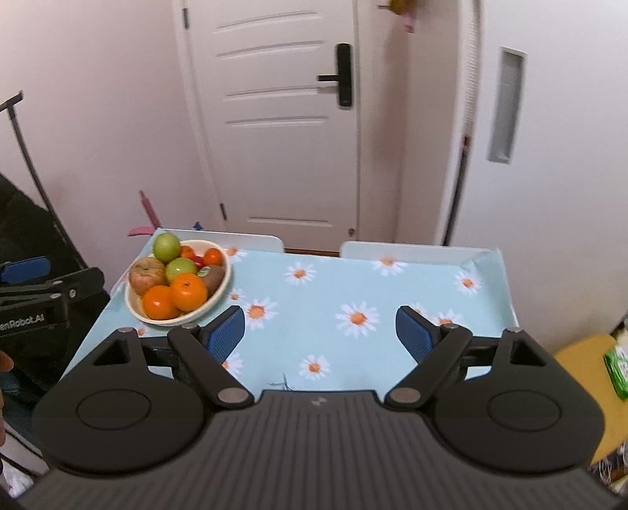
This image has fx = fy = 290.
the point at (504, 39) distance from viewpoint:
294 mm.
sensor-to-brownish apple distance:
427 mm.
daisy-print table (x, y):
(353, 290)
distance camera to the point at (312, 20):
940 mm.
